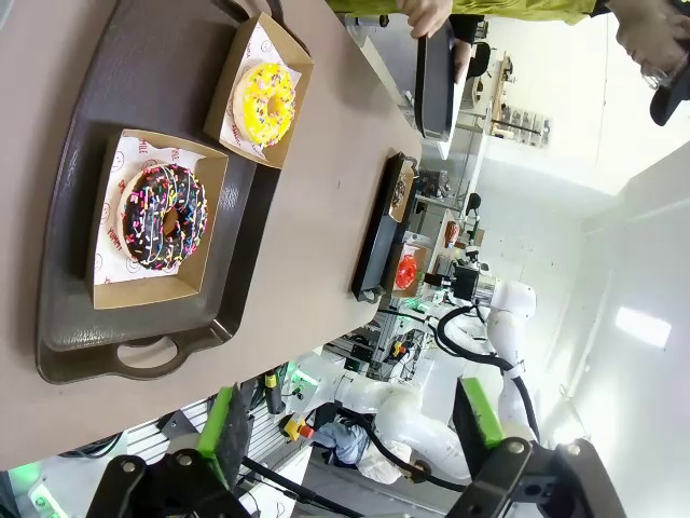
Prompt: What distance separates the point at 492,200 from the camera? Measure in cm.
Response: around 481.1 centimetres

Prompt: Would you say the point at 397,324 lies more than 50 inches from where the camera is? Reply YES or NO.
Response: YES

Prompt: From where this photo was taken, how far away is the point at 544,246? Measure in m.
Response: around 4.597 metres

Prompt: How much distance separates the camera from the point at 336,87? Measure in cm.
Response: around 58.8 centimetres

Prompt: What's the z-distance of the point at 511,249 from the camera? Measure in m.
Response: around 4.802 metres

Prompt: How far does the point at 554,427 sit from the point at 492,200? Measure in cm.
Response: around 291.8 centimetres

